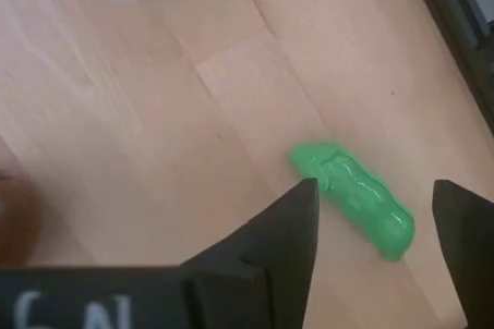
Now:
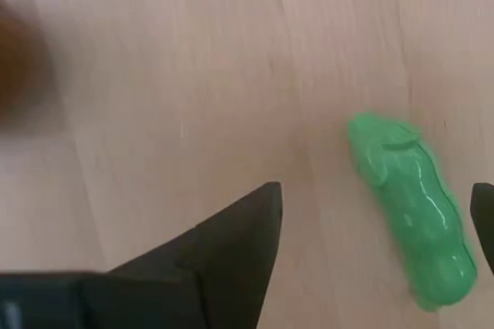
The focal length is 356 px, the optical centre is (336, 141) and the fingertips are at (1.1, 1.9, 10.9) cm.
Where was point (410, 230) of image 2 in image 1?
[359, 211]
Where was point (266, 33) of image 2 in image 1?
[207, 116]
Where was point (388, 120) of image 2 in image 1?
[315, 143]
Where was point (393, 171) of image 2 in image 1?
[331, 176]
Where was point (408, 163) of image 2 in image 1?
[339, 167]
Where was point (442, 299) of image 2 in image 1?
[399, 248]
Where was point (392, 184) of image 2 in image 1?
[334, 185]
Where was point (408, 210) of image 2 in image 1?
[353, 199]
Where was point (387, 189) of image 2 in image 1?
[332, 189]
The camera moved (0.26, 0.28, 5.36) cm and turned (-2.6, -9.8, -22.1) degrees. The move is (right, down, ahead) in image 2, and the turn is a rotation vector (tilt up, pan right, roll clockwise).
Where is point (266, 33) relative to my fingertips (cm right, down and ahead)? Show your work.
In image 1: (207, 116)
Lens distortion: small
With the camera's turn undone = (207, 116) rotated by (2.6, 9.8, 22.1) degrees = (291, 68)
Shift in y = 68 - 33 = 35 px
Pixels from centre = 68 - 141 = -73 px
Depth = (focal length * move down - pixels from centre * move ahead) / shift = (356 * 0.28 - (-73) * 5.36) / 35 = (99.68 - (-391.28)) / 35 = 490.96 / 35 = 14.0 cm
Right of the camera = (x - centre x) * depth / focal length = (266 - 336) * 14.0 / 356 = -2.8 cm
Down from the camera = (y - centre y) * depth / focal length = (33 - 141) * 14.0 / 356 = -4.2 cm
Offset = (right, down, depth) - fingertips = (-2.8, -4.2, 14.0) - (1.1, 1.9, 10.9) = (-3.9, -6.1, 3.1) cm
Between the fingers? no
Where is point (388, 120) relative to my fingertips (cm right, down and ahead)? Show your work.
In image 1: (315, 143)
Lens distortion: small
With the camera's turn undone = (315, 143) rotated by (2.6, 9.8, 22.1) degrees = (378, 131)
Shift in y = 131 - 120 = 11 px
Pixels from centre = 131 - 141 = -10 px
Depth = (focal length * move down - pixels from centre * move ahead) / shift = (356 * 0.28 - (-10) * 5.36) / 11 = (99.68 - (-53.6)) / 11 = 153.28 / 11 = 13.9 cm
Right of the camera = (x - centre x) * depth / focal length = (388 - 336) * 13.9 / 356 = 2.0 cm
Down from the camera = (y - centre y) * depth / focal length = (120 - 141) * 13.9 / 356 = -0.8 cm
Offset = (right, down, depth) - fingertips = (2.0, -0.8, 13.9) - (1.1, 1.9, 10.9) = (0.9, -2.7, 3.0) cm
Between the fingers? no
